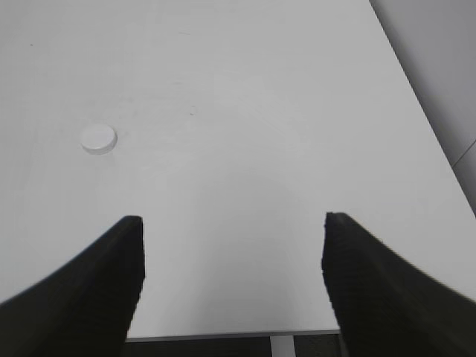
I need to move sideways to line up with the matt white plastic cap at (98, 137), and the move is 0.158 m left.
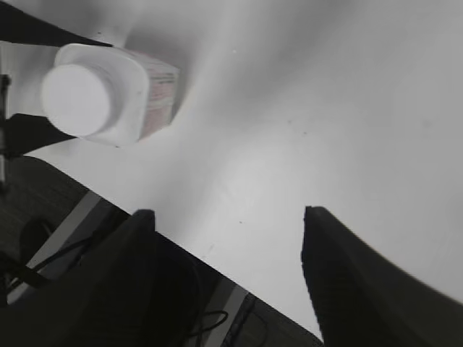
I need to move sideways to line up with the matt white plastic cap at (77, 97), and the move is 0.078 m left.
